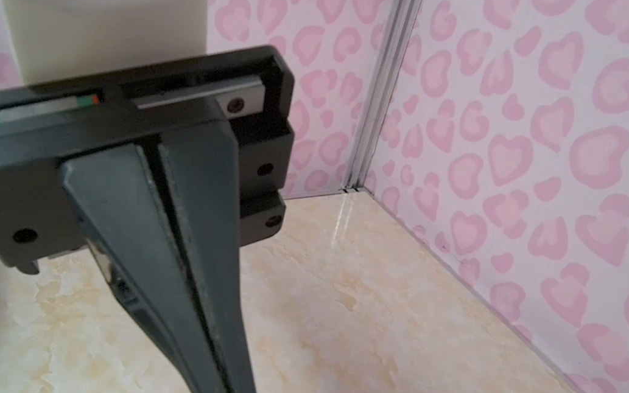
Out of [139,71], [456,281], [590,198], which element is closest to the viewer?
[139,71]

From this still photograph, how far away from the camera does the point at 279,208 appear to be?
0.161 metres

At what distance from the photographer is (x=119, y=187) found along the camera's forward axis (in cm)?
9.9

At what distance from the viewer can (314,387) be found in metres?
0.456

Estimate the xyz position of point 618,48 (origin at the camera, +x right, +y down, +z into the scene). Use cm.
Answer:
(36.1, -16.0, 55.6)

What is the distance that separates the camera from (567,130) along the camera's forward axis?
1.966 feet

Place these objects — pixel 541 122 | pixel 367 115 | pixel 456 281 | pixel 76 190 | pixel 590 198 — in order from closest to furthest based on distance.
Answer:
pixel 76 190, pixel 590 198, pixel 541 122, pixel 456 281, pixel 367 115

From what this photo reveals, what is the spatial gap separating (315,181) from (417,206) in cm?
22.8

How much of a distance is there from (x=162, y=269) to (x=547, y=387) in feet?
1.986

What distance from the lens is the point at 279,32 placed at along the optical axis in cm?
74.1

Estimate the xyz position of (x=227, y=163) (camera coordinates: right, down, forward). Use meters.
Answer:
(-0.024, -0.008, 0.111)

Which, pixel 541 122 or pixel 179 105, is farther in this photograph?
pixel 541 122

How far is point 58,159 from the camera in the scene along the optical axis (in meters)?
0.098

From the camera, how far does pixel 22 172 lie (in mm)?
96

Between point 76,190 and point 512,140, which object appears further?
point 512,140

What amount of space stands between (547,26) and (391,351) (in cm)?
46.5

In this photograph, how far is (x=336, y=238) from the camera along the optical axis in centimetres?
72.8

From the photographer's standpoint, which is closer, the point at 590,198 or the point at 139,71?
the point at 139,71

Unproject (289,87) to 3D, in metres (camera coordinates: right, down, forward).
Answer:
(-0.009, -0.033, 0.141)

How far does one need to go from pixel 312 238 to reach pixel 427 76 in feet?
1.142

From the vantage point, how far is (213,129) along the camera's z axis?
113 mm

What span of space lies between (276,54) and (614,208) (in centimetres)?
56.6

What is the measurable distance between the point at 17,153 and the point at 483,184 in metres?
0.699
